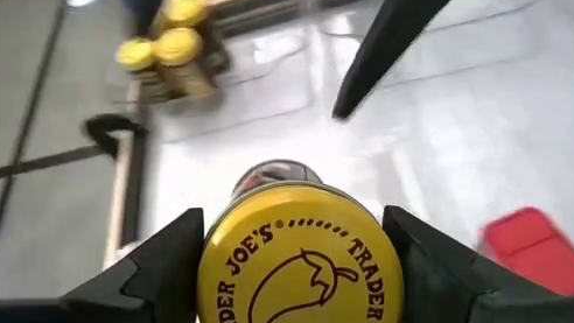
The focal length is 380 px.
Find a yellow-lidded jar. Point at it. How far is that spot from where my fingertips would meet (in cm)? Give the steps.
Where the fingertips would meet: pixel (290, 228), depth ≈ 11.0 cm
Yellow-lidded jar: pixel (176, 48), depth ≈ 44.4 cm
Forward = object depth - fingertip depth = 44.4 - 11.0 = 33.4 cm
Right of the fingertips ≈ -10.3 cm
Down from the fingertips ≈ -15.4 cm
Straight-line distance = √(forward² + right² + down²) = √(33.4² + (-10.3)² + (-15.4)²) = 38.2 cm
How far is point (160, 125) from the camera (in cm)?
54.5
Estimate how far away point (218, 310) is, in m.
0.089
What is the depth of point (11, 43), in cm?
262.0
